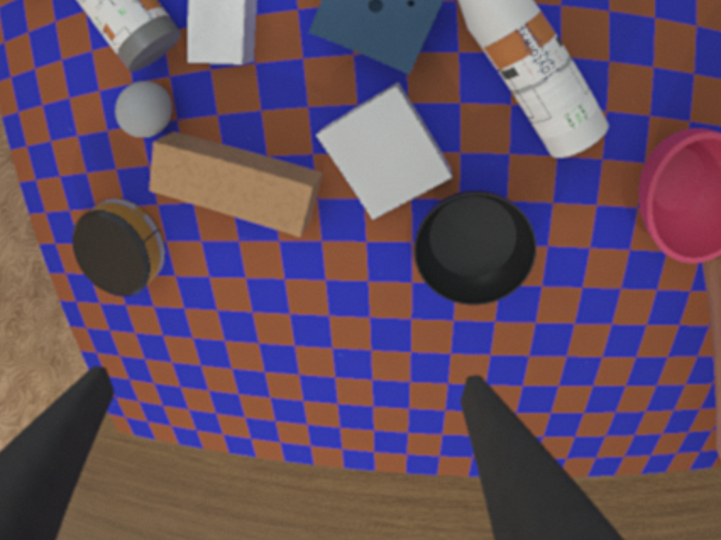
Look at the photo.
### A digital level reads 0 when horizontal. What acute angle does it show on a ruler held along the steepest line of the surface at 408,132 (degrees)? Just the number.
0

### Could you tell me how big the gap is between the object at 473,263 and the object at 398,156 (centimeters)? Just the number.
1

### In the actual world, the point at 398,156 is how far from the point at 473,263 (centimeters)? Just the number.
10

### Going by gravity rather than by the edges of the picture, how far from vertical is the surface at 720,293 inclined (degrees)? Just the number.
0

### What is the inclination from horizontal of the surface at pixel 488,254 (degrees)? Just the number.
0

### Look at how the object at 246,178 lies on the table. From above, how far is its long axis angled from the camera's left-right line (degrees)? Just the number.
16

